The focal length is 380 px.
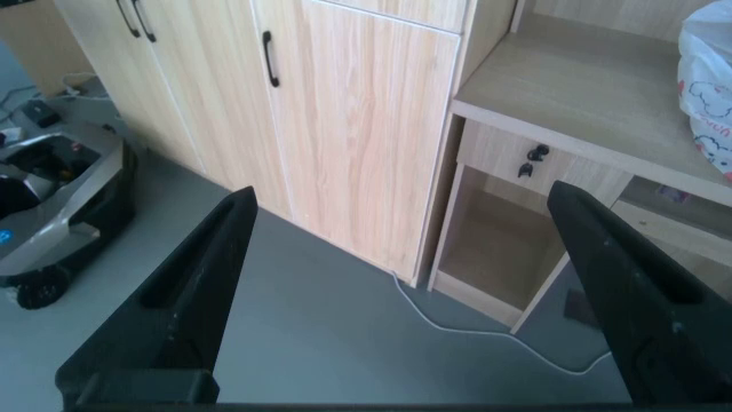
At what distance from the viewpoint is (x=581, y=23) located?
0.85 m

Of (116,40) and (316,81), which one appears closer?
(316,81)

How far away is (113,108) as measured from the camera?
5.347 ft

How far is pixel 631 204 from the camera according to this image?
633 millimetres

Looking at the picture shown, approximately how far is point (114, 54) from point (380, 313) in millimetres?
1089

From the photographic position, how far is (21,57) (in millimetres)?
1521

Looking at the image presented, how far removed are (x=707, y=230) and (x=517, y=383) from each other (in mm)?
577

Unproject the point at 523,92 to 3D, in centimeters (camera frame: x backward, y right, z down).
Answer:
(-67.7, 28.6, -21.6)

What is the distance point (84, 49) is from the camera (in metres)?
1.18

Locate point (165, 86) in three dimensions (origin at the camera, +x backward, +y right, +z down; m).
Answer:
(-1.074, -0.574, -0.359)

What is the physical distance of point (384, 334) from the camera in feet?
3.44

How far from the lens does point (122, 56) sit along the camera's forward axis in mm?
1088

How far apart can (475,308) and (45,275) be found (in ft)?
4.06

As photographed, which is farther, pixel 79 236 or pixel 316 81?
pixel 79 236

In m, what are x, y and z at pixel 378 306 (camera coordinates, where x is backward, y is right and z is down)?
(-1.100, 0.038, 0.277)

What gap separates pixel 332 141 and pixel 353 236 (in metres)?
0.31

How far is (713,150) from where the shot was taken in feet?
1.84

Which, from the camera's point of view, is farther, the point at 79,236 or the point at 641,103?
the point at 79,236

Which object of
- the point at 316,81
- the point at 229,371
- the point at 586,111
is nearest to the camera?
the point at 586,111

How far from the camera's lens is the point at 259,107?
919 mm

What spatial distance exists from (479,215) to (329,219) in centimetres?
46.3

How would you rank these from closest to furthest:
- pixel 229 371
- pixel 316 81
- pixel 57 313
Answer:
pixel 316 81 → pixel 229 371 → pixel 57 313

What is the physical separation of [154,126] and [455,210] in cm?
103.1
